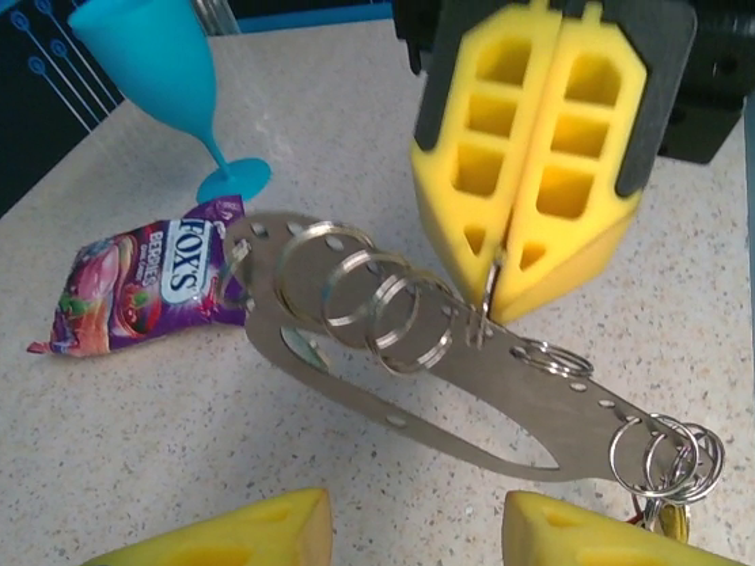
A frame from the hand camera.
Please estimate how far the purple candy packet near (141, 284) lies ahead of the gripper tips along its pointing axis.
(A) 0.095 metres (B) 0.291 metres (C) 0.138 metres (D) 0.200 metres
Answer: (B)
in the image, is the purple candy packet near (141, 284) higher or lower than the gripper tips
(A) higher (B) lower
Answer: (A)
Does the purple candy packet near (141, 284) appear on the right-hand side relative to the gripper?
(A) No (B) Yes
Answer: (A)
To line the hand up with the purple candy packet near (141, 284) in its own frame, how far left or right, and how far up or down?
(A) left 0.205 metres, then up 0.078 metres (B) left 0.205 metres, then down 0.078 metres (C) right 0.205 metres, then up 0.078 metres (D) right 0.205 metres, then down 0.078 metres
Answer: (B)
